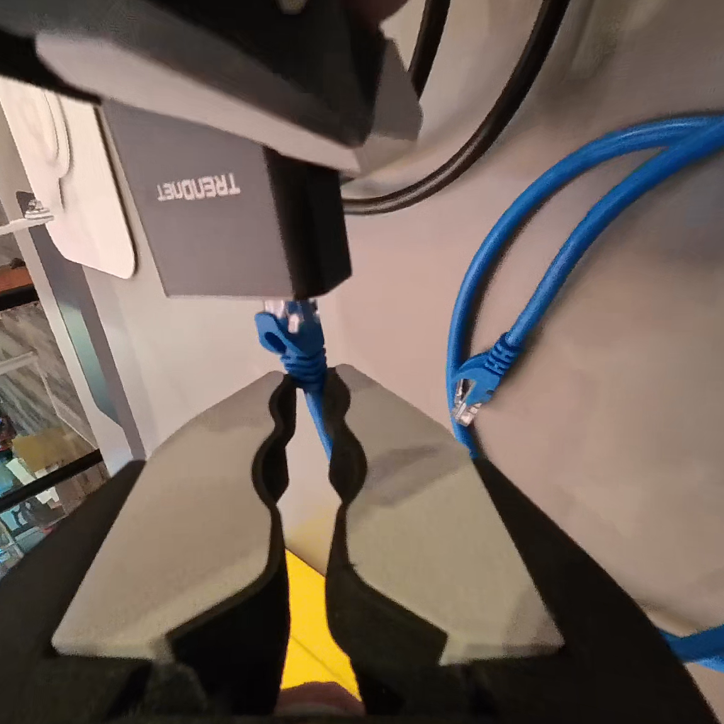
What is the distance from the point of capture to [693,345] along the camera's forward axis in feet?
0.495

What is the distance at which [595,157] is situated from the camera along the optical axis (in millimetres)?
146

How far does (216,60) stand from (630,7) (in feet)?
0.425

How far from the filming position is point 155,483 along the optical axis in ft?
0.270

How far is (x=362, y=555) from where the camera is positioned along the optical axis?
0.236 ft

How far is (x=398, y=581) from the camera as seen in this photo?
0.225 ft

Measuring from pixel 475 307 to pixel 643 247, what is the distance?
5.6cm

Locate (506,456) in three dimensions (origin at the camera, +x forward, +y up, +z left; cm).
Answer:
(20.7, -4.0, -5.6)

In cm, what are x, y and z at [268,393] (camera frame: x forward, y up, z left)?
(10.9, -0.8, 2.1)

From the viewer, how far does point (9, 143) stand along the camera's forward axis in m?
0.447

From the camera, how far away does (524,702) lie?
5.6cm

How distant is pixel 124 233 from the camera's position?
0.351 metres

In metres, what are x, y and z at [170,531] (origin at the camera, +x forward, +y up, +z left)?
(0.073, -0.027, 0.030)

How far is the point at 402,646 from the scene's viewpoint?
63 mm
